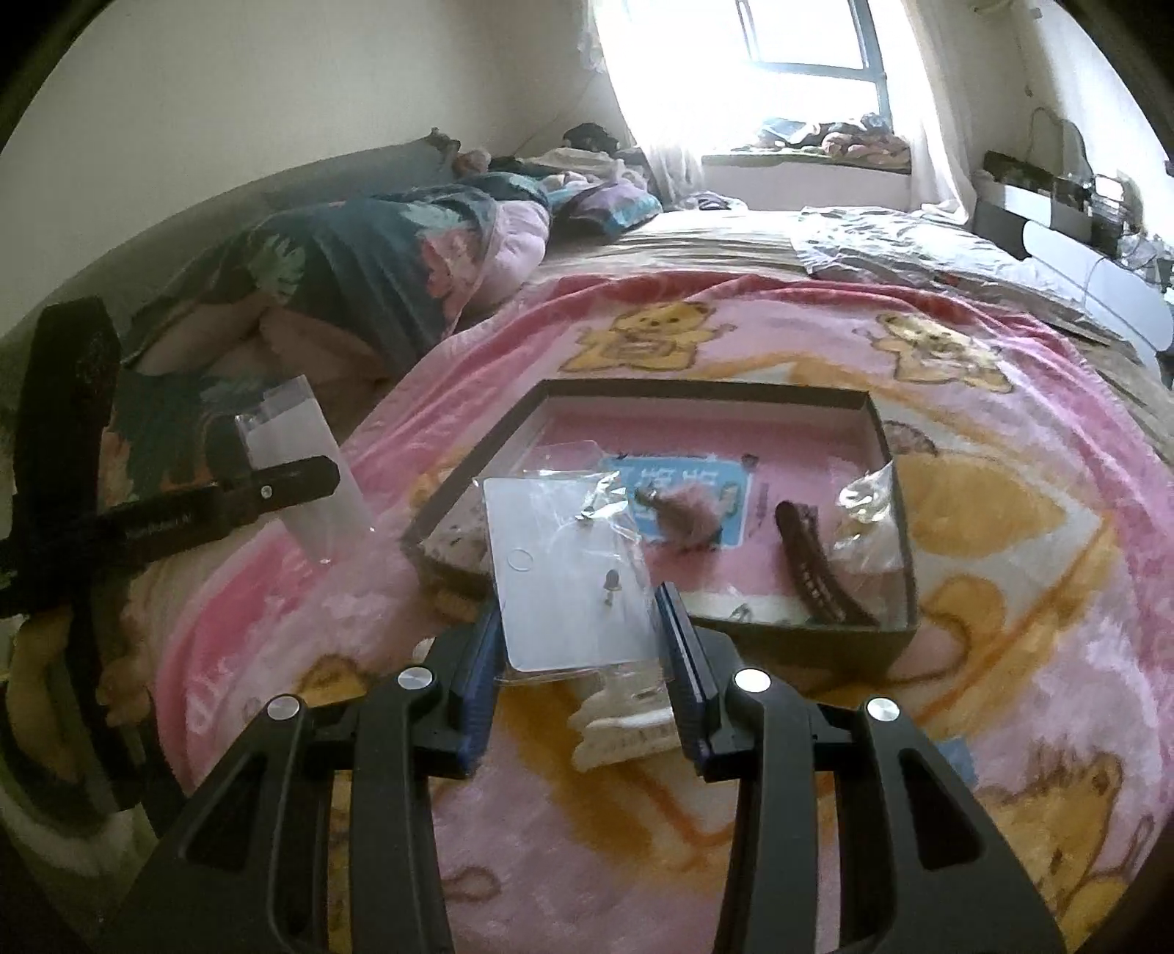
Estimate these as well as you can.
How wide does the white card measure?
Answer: About 39 millimeters
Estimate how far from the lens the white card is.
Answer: About 115 millimeters
